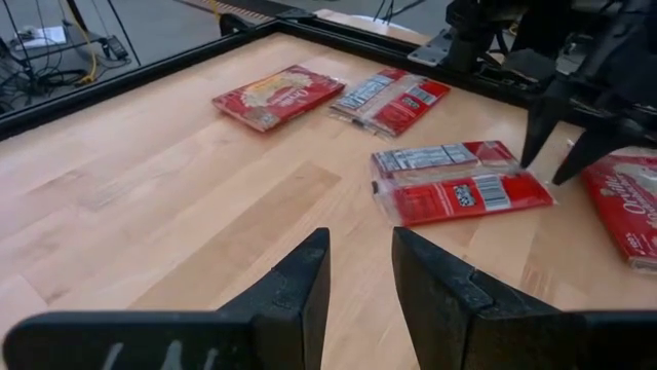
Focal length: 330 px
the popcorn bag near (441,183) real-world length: 16.3 cm
